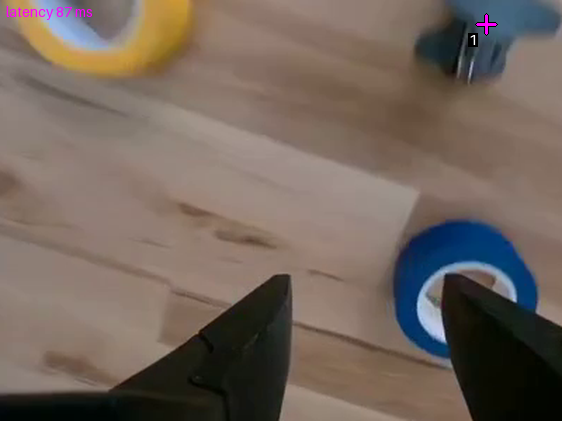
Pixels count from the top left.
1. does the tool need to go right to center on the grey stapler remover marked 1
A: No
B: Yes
B: Yes
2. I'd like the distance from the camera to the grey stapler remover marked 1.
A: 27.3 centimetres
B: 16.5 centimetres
B: 16.5 centimetres
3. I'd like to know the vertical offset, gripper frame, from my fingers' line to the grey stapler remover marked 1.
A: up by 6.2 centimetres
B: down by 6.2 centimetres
A: up by 6.2 centimetres
